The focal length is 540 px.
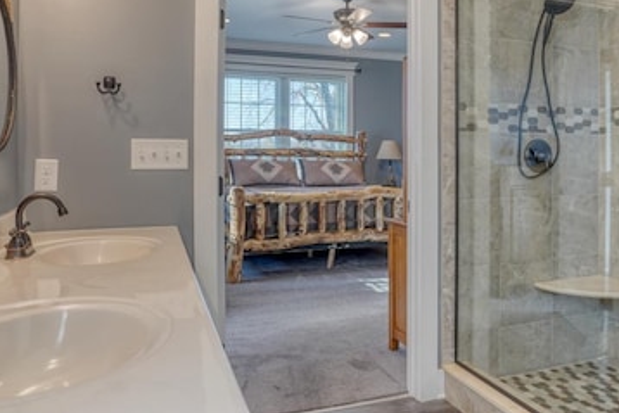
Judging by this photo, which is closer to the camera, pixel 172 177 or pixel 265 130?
pixel 172 177

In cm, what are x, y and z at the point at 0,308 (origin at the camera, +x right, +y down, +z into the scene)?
(-57, 18, 116)

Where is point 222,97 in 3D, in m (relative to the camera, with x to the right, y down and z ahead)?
(-0.35, -0.46, 2.31)

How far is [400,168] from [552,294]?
5025 mm

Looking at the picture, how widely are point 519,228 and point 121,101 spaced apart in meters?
1.85

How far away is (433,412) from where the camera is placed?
8.20ft

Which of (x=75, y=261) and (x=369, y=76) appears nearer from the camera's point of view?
(x=75, y=261)

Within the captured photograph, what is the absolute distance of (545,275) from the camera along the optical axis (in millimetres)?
2579

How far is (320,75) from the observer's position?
7.27 m

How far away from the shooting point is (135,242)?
197cm

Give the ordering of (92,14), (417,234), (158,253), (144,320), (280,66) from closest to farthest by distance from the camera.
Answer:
(144,320) → (158,253) → (92,14) → (417,234) → (280,66)

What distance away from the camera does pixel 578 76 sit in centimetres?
238

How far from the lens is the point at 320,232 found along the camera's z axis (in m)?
5.56

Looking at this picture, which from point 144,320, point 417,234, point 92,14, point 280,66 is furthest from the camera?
point 280,66

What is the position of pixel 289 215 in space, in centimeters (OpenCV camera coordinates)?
(-17, 7, 548)

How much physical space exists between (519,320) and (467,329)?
26 centimetres

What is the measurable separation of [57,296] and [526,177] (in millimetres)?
2063

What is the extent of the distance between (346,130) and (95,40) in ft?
18.0

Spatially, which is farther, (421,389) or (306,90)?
(306,90)

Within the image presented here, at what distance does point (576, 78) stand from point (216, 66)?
1.64m

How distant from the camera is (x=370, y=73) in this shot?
7429 millimetres

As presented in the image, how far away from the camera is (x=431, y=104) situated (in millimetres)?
2487

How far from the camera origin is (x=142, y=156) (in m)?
2.23
